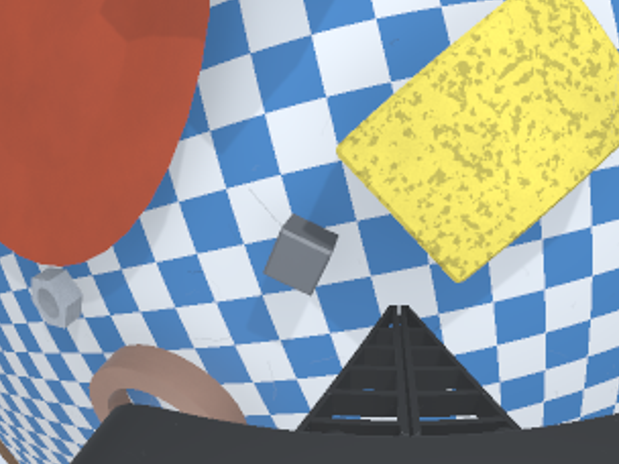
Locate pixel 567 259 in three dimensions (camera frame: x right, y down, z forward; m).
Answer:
(0.118, 0.014, 0.147)

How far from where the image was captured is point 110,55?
154 mm

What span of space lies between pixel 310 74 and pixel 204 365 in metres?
0.165

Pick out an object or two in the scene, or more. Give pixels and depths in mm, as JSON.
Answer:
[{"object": "plate", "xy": [76, 47], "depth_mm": 156}, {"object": "sponge", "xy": [499, 127], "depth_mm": 107}, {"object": "nut", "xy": [64, 294], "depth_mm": 198}, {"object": "block", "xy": [300, 253], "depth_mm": 147}]

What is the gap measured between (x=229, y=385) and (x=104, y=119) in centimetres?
15.8

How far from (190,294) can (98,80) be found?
11.7cm

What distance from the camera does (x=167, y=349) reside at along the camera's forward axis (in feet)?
0.685

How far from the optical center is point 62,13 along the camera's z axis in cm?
15.1

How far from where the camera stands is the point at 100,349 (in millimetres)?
224

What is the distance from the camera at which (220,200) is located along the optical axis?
0.170 metres

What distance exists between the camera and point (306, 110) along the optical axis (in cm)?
14.9

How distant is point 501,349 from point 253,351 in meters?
0.129

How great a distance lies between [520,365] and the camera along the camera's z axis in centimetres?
17.0

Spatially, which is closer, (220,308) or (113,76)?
(113,76)

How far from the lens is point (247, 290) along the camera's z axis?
183 millimetres

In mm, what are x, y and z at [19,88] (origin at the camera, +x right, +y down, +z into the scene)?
(-176, -79, 170)
